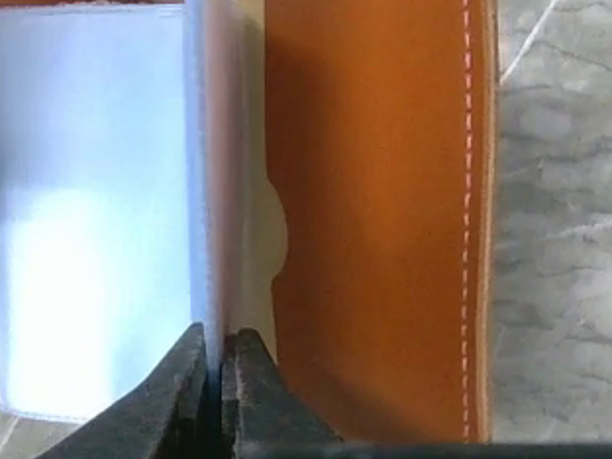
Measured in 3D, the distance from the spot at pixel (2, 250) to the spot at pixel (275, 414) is 0.104 metres.
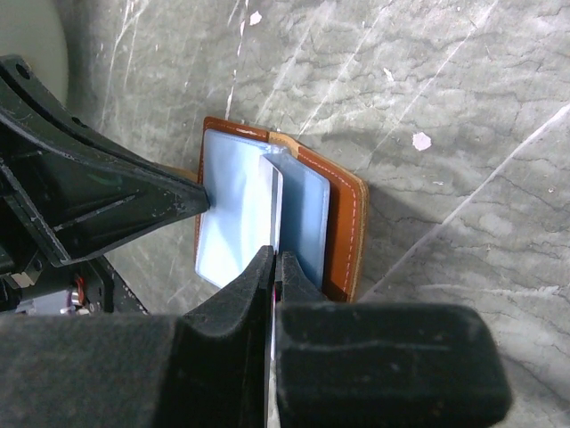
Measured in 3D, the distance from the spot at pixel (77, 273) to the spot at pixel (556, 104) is 0.460 metres.
